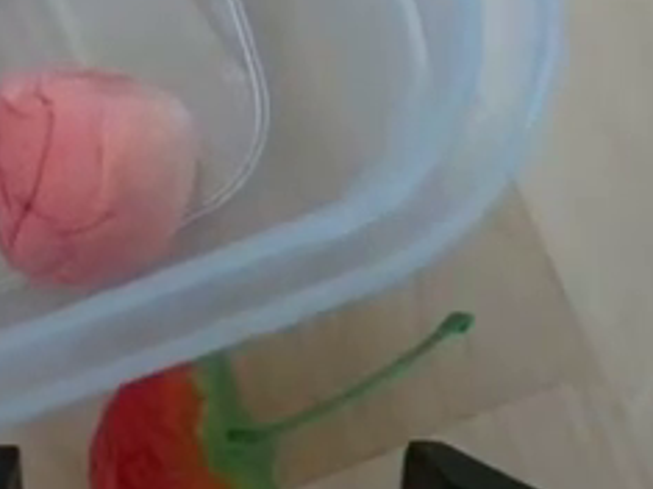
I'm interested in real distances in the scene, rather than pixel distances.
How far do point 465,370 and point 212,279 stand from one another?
0.169ft

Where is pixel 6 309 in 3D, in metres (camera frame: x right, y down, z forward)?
(-0.046, 0.009, 0.125)

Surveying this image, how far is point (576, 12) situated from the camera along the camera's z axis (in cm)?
13.6

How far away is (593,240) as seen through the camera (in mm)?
132

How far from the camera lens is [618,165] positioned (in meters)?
0.134

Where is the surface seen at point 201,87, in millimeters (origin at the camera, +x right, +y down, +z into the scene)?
(-18, -22, 130)

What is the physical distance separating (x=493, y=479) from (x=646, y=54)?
67mm

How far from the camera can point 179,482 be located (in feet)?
0.379

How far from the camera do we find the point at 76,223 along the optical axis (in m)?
0.102

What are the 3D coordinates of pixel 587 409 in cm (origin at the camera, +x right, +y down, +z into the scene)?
(3.4, 2.2, 12.9)

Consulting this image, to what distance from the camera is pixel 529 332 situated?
13.0 centimetres

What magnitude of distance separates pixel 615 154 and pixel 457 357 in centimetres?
3.4

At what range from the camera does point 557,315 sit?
13.1 centimetres

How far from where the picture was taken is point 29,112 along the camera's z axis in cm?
10.2

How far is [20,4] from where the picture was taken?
13.0 centimetres

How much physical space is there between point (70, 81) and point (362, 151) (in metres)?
0.044

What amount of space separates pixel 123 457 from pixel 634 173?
0.078m

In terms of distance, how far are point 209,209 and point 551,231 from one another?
4.6 centimetres
